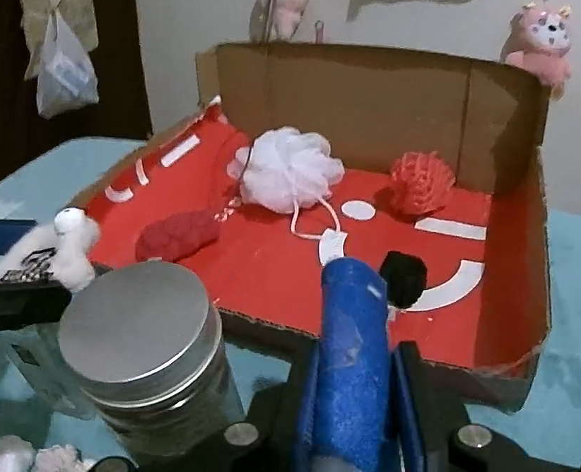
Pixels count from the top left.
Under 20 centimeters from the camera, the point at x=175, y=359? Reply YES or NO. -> YES
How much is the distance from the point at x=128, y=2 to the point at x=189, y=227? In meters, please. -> 1.467 meters
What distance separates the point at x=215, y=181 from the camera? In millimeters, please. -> 455 millimeters
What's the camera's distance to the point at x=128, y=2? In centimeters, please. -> 139.4 centimeters
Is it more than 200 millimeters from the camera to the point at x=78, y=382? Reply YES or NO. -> NO
